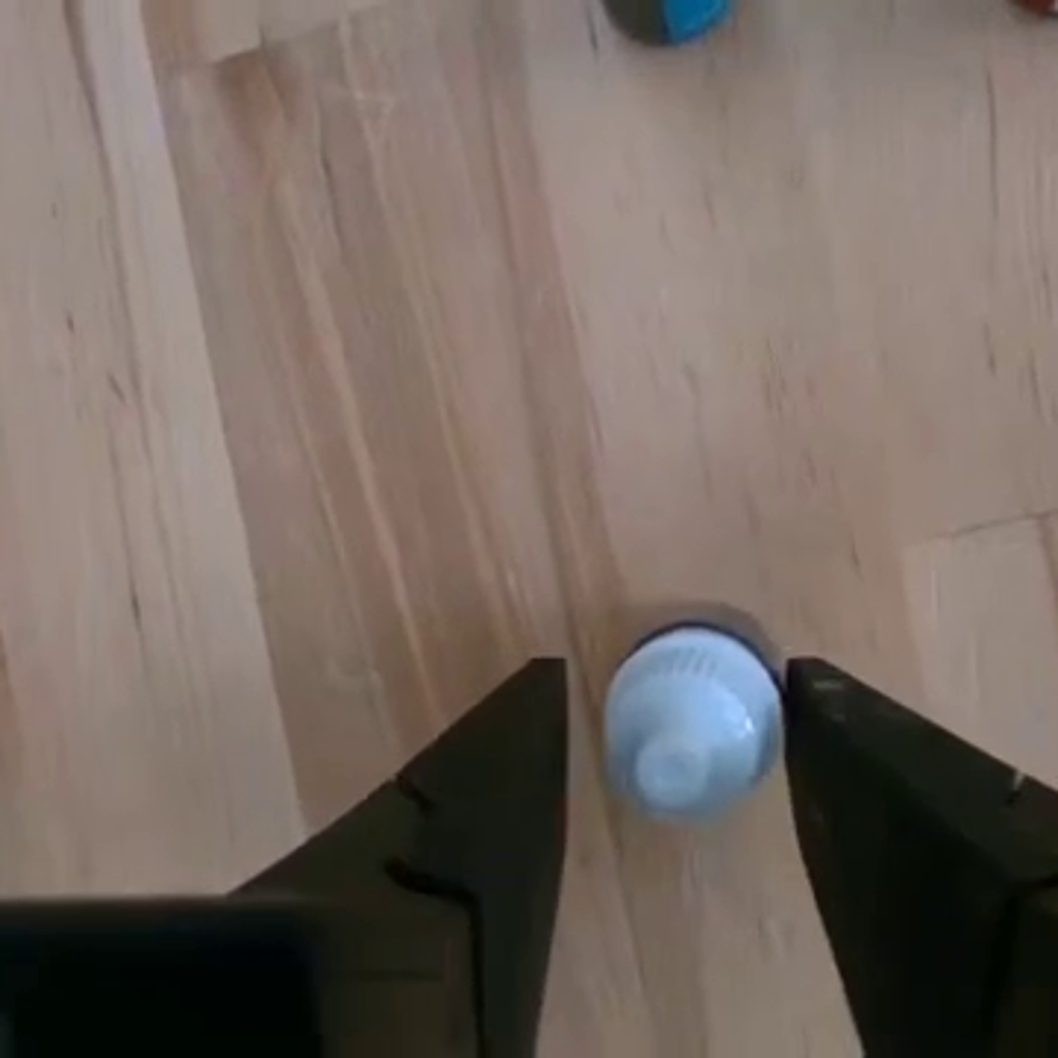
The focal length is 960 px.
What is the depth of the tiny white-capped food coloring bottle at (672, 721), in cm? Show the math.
Actual size ≈ 1.8 cm
Endpoints: (603, 721), (780, 721)
Size in the image = 780 − 603 = 177 px
Distance from the camera = focal length × actual size ÷ size in the image = 960 × 1.8 ÷ 177 = 9.8 cm
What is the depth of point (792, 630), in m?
0.12
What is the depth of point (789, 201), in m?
0.12
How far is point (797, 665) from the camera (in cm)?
10.5
